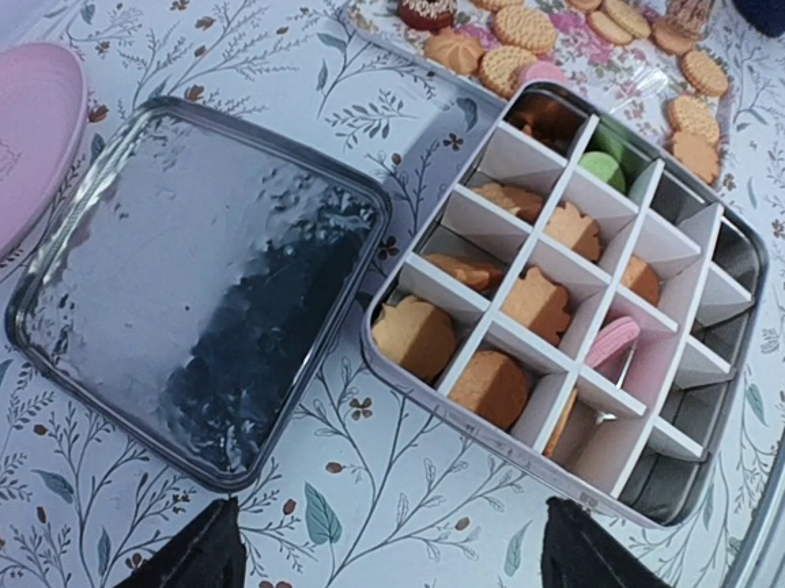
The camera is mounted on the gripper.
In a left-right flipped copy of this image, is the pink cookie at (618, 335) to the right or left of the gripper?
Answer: Left
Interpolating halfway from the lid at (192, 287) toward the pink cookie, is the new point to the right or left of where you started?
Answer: Right
